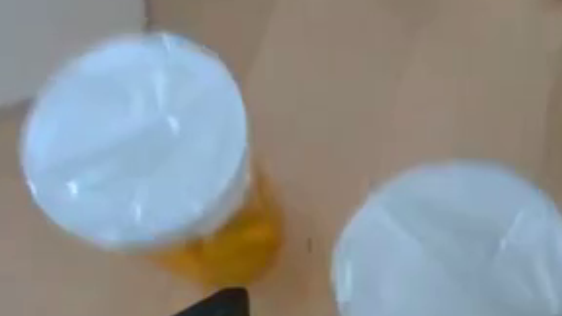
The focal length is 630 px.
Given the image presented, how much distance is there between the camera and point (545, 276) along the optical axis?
4.17 inches

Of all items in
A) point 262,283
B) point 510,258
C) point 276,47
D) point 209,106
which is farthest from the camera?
point 276,47

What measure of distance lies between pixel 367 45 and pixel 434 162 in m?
0.045

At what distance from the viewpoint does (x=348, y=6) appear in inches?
8.39

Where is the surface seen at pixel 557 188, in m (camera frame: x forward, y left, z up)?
(0.179, -0.082, -0.009)

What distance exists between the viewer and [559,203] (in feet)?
0.582

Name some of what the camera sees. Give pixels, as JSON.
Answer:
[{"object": "orange bottle", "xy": [235, 240]}]

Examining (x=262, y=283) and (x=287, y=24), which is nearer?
(x=262, y=283)

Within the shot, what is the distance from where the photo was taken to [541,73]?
194 mm

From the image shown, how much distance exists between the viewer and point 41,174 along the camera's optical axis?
5.09 inches

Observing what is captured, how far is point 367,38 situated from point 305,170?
50mm

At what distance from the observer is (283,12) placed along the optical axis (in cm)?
21.6

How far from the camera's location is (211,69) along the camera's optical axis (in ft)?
0.437

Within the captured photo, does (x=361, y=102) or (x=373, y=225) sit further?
(x=361, y=102)

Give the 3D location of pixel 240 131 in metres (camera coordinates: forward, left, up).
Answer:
(0.127, 0.007, 0.005)

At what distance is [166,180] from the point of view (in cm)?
12.5

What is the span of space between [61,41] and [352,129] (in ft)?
0.287
